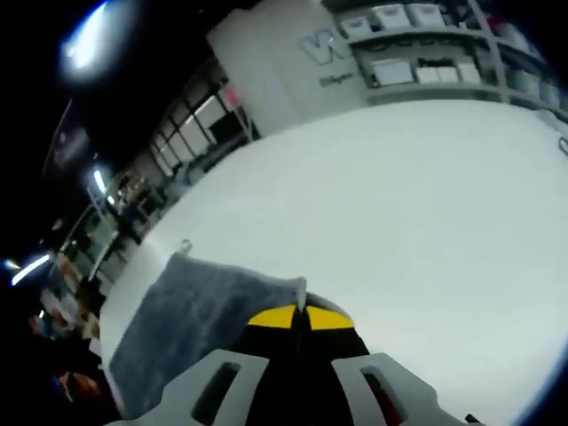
point column 214, row 114 z distance from camera:
3.40 meters
point column 375, row 90 z distance from camera:
1.39 meters
point column 351, row 280 z distance from camera:
0.13 meters
point column 254, row 126 z distance from camera:
2.62 meters
point column 212, row 248 z distance from camera:
0.26 meters
point column 240, row 98 z distance from camera:
2.28 meters
